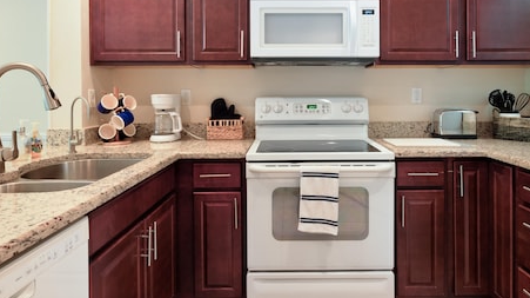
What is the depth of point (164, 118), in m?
2.375
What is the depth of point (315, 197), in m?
1.859
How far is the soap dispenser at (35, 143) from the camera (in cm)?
174.7
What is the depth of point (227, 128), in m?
2.469
